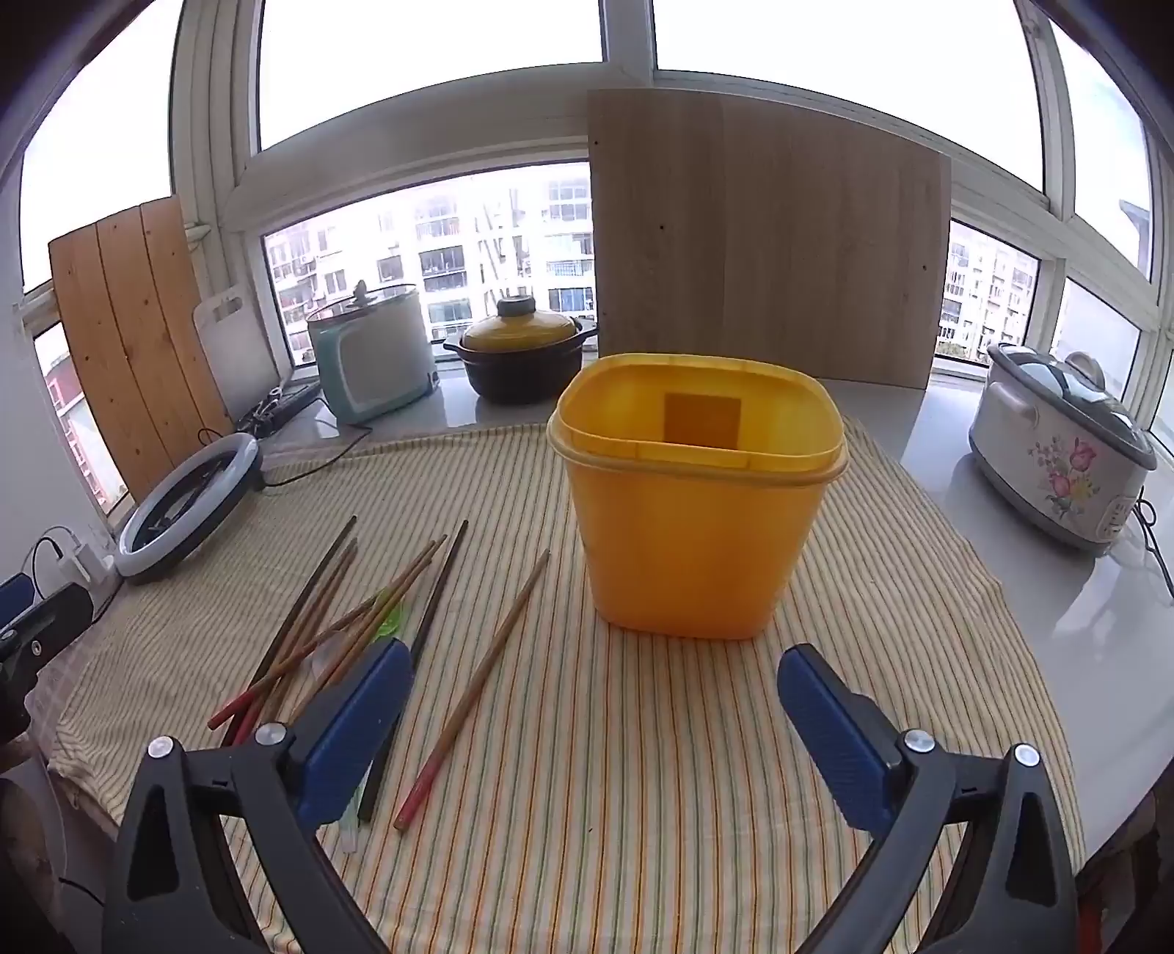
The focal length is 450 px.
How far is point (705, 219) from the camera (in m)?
0.483
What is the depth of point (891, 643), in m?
0.248
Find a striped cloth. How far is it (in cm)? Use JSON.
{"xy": [629, 793], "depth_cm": 19.8}
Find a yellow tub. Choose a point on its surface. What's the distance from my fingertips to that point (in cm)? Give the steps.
Where the fingertips would meet: at (594, 634), depth ≈ 12.9 cm
Yellow tub: at (698, 465), depth ≈ 17.6 cm
Forward = object depth − fingertip depth = 17.6 − 12.9 = 4.7 cm
Right of the fingertips ≈ 4.2 cm
Down from the fingertips ≈ -5.4 cm
Distance = √(forward² + right² + down²) = √(4.7² + 4.2² + (-5.4)²) = 8.3 cm
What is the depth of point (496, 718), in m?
0.235
